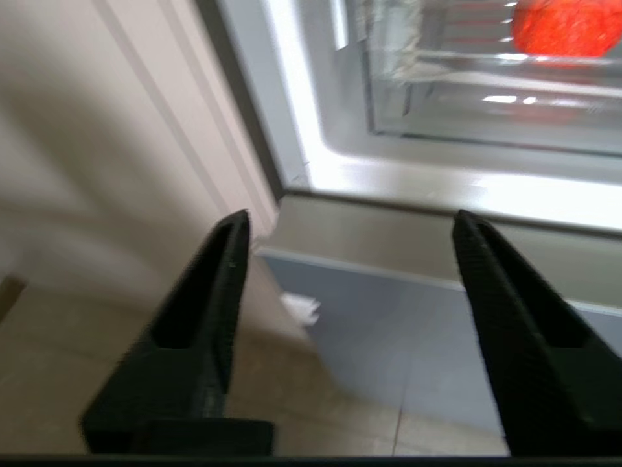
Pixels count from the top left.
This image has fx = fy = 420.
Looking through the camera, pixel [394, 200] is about 0.363 meters away.
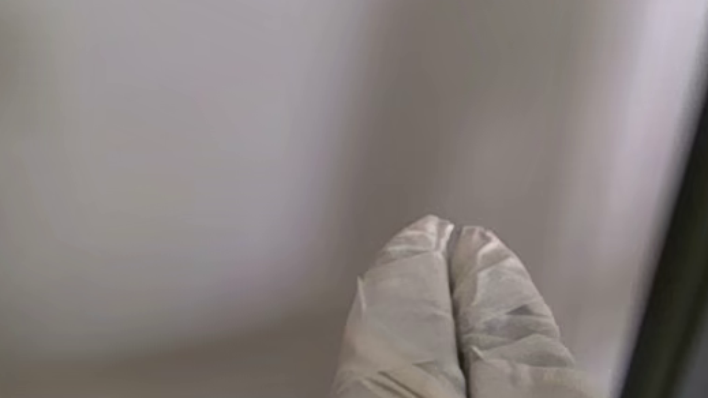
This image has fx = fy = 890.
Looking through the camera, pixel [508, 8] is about 0.541 meters away.
